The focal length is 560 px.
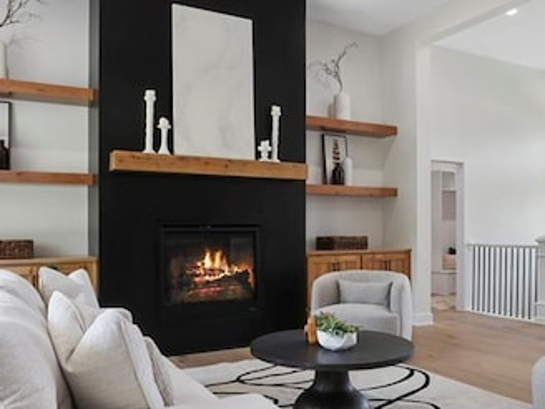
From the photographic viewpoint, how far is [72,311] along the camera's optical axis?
200cm

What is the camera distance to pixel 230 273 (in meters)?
5.29

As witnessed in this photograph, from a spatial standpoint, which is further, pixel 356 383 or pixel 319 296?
pixel 319 296

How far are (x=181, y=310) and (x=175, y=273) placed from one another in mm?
331

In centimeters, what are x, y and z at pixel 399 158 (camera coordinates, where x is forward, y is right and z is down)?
(660, 151, -53)

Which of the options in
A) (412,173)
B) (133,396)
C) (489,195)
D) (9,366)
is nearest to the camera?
(9,366)

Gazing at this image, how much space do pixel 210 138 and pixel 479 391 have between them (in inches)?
120

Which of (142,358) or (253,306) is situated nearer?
(142,358)

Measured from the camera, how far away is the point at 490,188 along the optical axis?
25.6 ft

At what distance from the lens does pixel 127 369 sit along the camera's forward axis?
1.73m

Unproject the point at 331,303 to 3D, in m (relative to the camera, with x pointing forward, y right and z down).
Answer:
(5.09, 0.55, 0.91)

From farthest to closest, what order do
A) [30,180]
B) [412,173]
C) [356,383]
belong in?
1. [412,173]
2. [30,180]
3. [356,383]

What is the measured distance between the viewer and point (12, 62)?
5019 millimetres

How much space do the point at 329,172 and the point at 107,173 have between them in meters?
2.63

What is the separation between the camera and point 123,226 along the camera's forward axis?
479 cm

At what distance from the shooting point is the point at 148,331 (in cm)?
482

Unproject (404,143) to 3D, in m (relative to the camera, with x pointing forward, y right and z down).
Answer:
(6.54, 1.55, -0.70)

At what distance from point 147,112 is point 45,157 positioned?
100 cm

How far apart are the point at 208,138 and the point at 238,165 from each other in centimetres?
36

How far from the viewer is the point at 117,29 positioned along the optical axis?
4.86m

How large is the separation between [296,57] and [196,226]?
2.00 metres

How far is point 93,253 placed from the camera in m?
4.80

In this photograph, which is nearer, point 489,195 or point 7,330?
point 7,330
